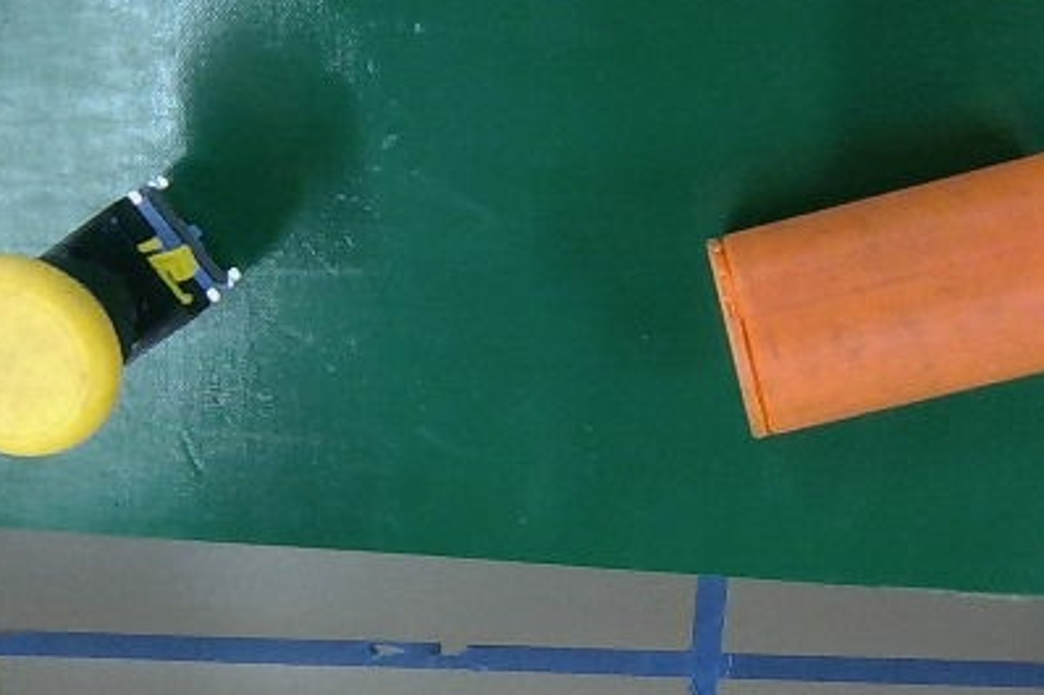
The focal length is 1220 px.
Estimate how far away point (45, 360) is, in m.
0.228
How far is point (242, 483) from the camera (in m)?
0.304
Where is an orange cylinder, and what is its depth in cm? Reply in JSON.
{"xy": [977, 279], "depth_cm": 25.9}
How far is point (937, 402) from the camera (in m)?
0.298
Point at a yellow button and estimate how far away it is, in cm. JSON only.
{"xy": [14, 344], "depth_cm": 22.7}
